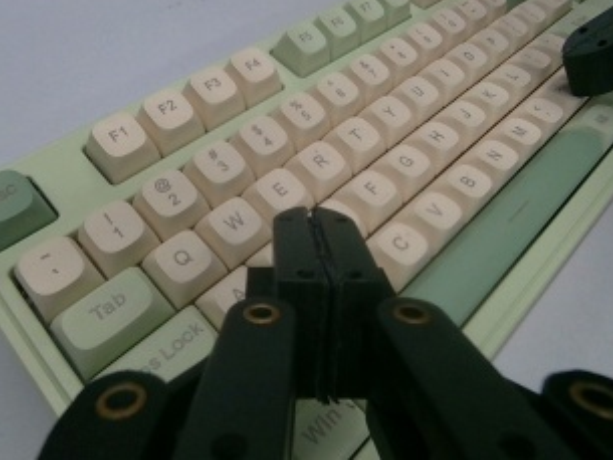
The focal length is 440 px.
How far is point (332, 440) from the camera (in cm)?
10.1
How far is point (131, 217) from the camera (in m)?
0.12
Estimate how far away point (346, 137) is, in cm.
15.4
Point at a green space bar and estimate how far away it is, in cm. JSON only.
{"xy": [465, 270], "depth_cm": 13.0}
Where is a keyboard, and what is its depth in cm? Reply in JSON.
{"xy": [394, 115], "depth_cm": 16.2}
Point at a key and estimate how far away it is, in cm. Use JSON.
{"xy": [57, 276], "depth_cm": 11.3}
